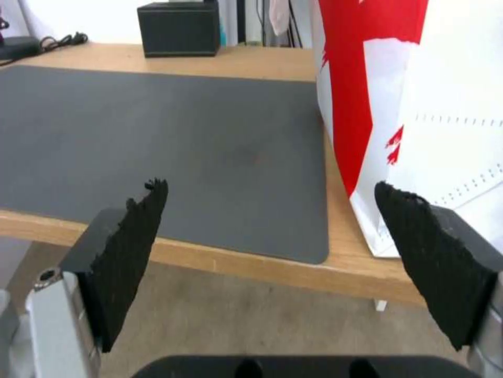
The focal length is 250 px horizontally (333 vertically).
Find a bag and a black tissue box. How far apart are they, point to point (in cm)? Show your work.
Bag: at (381, 114), depth ~ 20.0 cm
Black tissue box: at (177, 29), depth ~ 68.6 cm
Offset across the image ~ 42.3 cm
Depth offset = 68.6 - 20.0 = 48.6 cm
Straight-line distance = sqrt(offset across the image**2 + depth offset**2) = sqrt(42.3**2 + 48.6**2) = 64.4 cm
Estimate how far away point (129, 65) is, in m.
0.676
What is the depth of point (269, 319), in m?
1.031
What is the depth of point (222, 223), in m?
0.275
